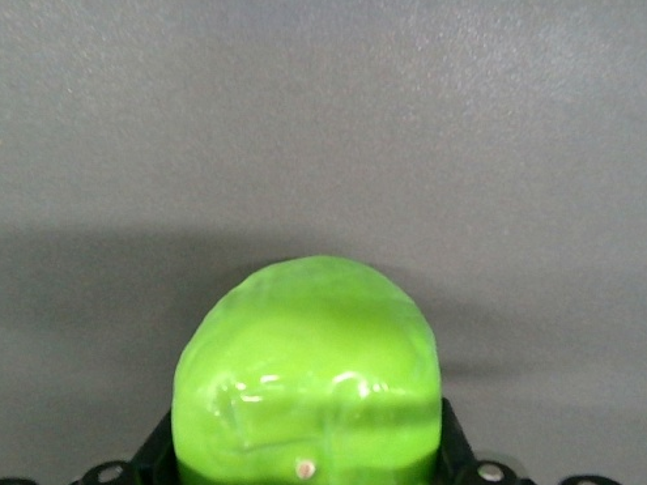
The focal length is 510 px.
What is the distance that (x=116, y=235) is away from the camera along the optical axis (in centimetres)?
16.6

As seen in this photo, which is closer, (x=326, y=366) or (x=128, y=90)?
(x=326, y=366)

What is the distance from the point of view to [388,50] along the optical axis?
0.520 ft

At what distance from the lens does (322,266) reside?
0.134 meters

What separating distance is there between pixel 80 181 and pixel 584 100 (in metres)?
0.164

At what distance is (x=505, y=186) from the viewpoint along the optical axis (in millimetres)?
164

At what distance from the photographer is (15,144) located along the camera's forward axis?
162mm

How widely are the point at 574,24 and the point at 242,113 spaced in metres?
0.109

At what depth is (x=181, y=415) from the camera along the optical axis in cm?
11.8

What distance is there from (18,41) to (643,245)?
21.2cm

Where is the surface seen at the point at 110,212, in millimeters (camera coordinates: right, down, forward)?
(-69, -10, 165)

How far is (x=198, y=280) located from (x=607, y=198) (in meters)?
0.138

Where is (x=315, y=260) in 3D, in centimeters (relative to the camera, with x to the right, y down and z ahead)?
(-0.2, 0.5, 13.7)

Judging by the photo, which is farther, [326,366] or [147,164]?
[147,164]

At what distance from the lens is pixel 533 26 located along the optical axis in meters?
0.158

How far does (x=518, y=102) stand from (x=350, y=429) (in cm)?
11.4

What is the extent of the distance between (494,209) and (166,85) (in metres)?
0.112

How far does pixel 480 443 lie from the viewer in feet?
0.579

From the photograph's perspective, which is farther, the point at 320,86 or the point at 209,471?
the point at 320,86

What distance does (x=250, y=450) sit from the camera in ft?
0.365

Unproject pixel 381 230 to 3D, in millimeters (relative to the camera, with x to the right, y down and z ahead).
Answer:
(19, -4, 166)
